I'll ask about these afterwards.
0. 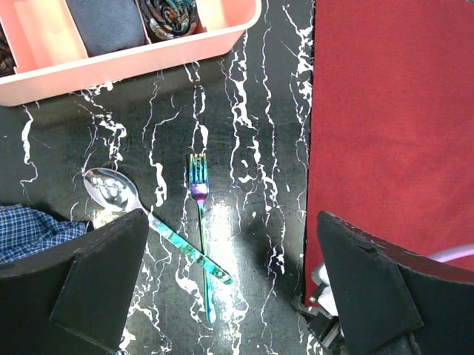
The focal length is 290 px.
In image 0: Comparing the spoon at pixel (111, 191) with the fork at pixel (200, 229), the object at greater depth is the fork.
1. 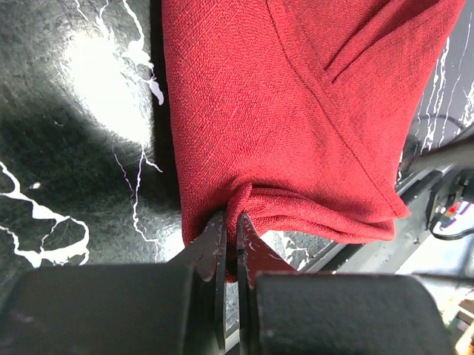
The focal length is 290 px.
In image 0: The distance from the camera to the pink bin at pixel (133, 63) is 29.6cm.
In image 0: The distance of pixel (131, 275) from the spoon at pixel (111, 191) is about 21.2cm.
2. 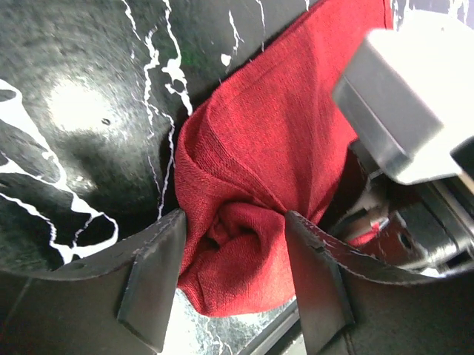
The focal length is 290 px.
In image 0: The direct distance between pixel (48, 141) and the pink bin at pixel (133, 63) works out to 13.3cm.
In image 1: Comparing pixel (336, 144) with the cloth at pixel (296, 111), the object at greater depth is pixel (336, 144).
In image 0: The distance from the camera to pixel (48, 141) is 32.1cm.
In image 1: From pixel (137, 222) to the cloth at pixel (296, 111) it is 10.7cm.
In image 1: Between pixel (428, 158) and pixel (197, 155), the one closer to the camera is pixel (197, 155).
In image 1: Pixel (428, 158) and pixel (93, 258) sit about 19.6cm from each other.
